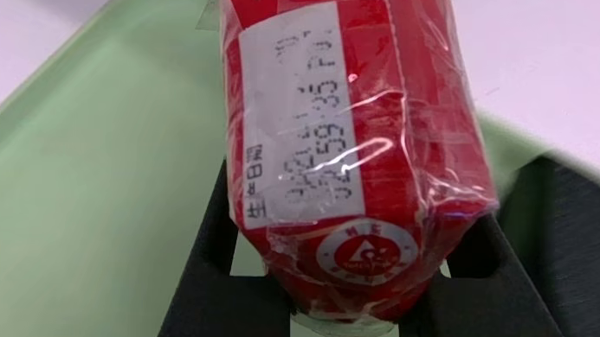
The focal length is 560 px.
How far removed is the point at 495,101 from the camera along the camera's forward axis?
225 mm

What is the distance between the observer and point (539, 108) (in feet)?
0.733

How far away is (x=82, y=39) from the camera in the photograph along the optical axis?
22.6cm

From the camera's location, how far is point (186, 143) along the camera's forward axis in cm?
21.4

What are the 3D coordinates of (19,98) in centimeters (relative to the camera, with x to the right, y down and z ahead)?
(-10.9, -2.7, 21.2)

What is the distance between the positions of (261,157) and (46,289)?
152mm

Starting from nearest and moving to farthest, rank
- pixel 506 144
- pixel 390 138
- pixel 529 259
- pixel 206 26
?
pixel 390 138, pixel 529 259, pixel 506 144, pixel 206 26

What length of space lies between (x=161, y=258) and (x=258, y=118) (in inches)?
5.37

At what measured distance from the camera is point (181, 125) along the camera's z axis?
217 millimetres

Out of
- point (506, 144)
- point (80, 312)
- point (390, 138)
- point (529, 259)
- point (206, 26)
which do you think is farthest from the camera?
point (206, 26)

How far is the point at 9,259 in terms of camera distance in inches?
7.63

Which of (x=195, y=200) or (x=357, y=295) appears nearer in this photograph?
(x=357, y=295)

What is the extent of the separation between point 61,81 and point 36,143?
0.028m

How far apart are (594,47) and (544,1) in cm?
3.1

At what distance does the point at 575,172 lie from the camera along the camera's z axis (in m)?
0.164

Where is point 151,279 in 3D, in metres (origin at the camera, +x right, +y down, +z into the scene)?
(-0.050, 0.037, 0.192)

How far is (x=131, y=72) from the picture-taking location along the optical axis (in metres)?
0.228

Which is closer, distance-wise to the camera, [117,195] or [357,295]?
[357,295]

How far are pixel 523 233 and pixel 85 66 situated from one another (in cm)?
17.7

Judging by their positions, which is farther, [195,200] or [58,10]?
[58,10]

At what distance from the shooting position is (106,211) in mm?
202

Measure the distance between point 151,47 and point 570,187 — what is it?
0.167 meters

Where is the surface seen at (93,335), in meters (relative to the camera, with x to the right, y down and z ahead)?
(-0.067, 0.054, 0.183)
